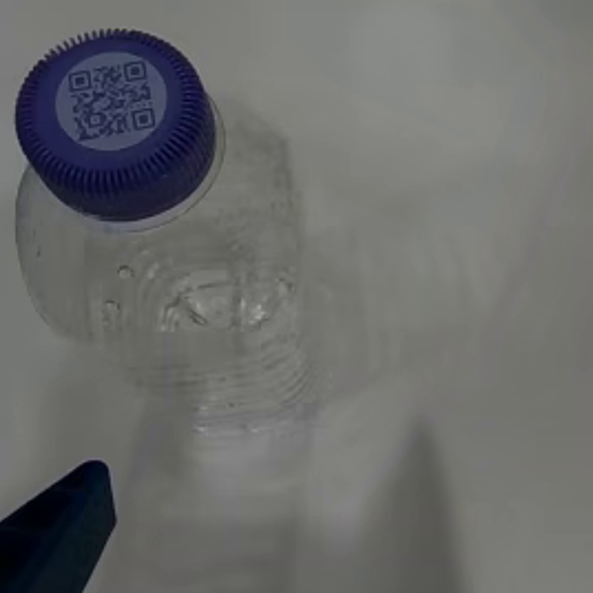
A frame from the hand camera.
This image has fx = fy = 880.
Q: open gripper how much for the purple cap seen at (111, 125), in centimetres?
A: approx. 3.0 centimetres
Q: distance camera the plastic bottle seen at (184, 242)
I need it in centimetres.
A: approx. 16.4 centimetres
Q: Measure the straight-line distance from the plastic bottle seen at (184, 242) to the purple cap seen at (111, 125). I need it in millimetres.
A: approx. 30 millimetres
